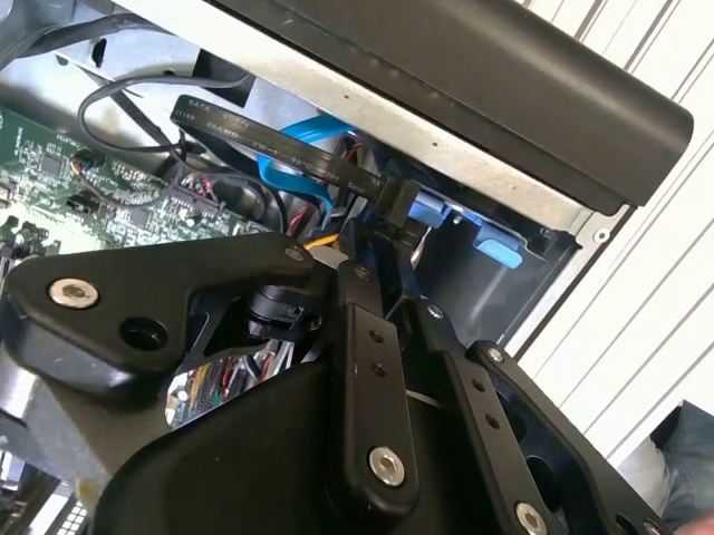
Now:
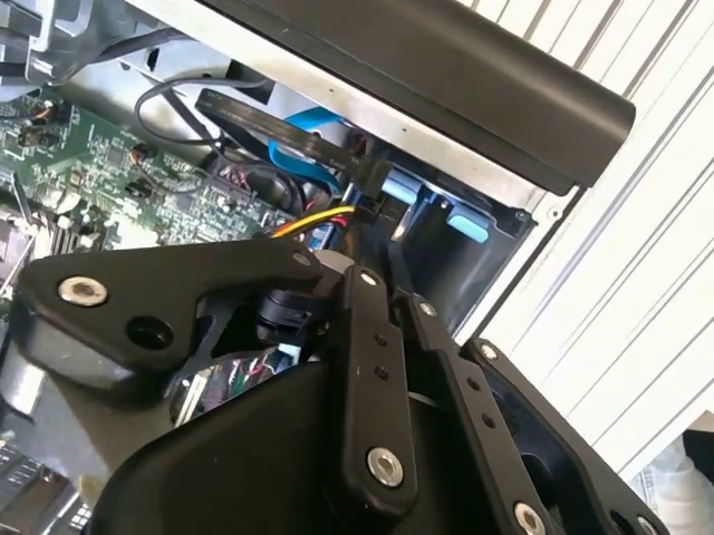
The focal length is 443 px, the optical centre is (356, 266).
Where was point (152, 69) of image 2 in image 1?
[98, 65]
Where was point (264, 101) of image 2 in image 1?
[242, 104]
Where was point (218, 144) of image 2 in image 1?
[178, 150]
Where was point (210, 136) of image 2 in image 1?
[168, 141]
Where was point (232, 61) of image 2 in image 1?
[200, 55]
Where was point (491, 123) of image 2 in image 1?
[538, 136]
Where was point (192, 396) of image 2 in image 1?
hidden
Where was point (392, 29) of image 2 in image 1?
[424, 22]
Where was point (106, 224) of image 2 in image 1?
[44, 244]
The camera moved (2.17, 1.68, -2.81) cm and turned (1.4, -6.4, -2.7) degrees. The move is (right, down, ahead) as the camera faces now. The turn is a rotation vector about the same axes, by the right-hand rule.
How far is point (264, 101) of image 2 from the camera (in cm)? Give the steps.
In image 1: (242, 104)
Lens distortion: small
Corrected for the turn = (242, 104) rotated by (-1.4, 6.4, 2.7) degrees = (301, 116)
Parallax in x = 301 - 264 = 37 px
Pixels from centre = 301 - 356 = -55 px
Depth = (focal length * move right - pixels from centre * move ahead) / parallax = (443 * 2.17 - (-55) * (-2.81)) / 37 = (961.31 - 154.55) / 37 = 806.76 / 37 = 21.8 cm
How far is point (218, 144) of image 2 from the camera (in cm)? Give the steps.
In image 1: (178, 150)
Lens distortion: small
Corrected for the turn = (178, 150) rotated by (-1.4, 6.4, 2.7) degrees = (239, 159)
Parallax in x = 239 - 218 = 21 px
Pixels from centre = 239 - 356 = -117 px
Depth = (focal length * move right - pixels from centre * move ahead) / parallax = (443 * 2.17 - (-117) * (-2.81)) / 21 = (961.31 - 328.77) / 21 = 632.54 / 21 = 30.1 cm
